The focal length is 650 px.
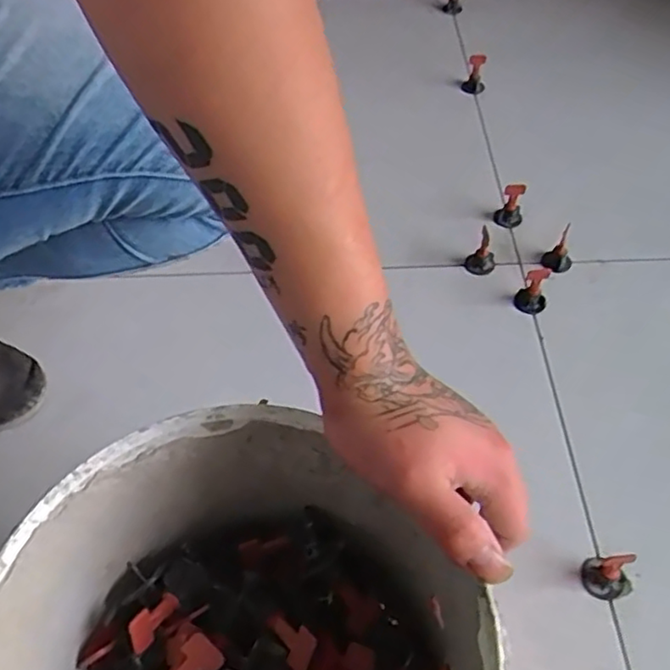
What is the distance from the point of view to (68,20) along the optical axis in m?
0.37

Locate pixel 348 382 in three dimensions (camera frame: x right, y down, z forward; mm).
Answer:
(7, 23, 310)

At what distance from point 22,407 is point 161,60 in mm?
473

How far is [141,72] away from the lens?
0.25 meters

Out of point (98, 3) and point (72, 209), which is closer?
point (98, 3)

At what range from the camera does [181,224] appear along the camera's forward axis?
1.490 feet

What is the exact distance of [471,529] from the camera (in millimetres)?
289

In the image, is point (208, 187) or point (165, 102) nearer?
point (165, 102)

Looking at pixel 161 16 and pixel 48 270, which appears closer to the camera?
pixel 161 16

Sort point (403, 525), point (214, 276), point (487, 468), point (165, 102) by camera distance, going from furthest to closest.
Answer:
1. point (214, 276)
2. point (403, 525)
3. point (487, 468)
4. point (165, 102)

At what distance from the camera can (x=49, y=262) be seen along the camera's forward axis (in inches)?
18.92

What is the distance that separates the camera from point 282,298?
11.81 inches

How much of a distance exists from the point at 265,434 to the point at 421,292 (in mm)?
394

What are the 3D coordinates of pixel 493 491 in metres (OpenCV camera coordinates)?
(0.077, 0.076, 0.320)

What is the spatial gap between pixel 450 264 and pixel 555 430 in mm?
213

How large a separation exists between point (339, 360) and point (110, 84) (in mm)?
221

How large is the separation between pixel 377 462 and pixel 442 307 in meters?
0.43

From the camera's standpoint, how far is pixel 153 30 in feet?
0.76

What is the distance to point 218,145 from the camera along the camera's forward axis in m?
0.26

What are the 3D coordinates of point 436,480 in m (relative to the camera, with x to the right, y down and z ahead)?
(0.046, 0.066, 0.295)

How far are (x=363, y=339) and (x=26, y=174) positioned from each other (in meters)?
0.23

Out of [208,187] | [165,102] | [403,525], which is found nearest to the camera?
[165,102]

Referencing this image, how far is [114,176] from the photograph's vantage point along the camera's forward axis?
15.58 inches
